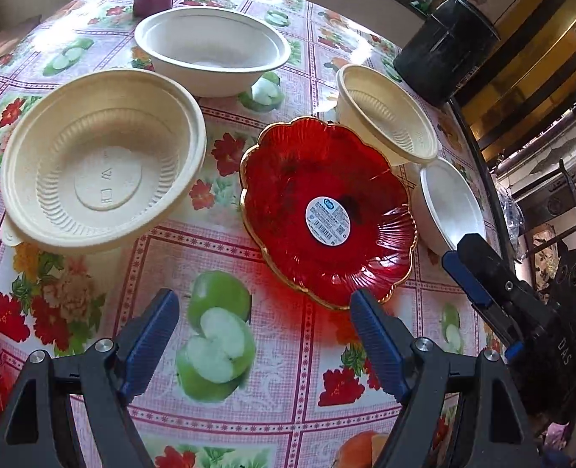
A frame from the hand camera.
Point to a small white bowl, then give the depth in cm. (x=451, y=205), 29.0 cm
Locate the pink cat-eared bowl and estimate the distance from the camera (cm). I don't see a pink cat-eared bowl.
Estimate how far the large cream ribbed bowl at pixel (x=103, y=159) lies from the spot at pixel (x=160, y=26) in the physical scene. Report lengths in cm. Around 15.6 cm.
Roughly how far is the spot at pixel (x=180, y=25) from the spot at pixel (x=363, y=77) in the actual scene? Report lengths in cm. 22.6 cm
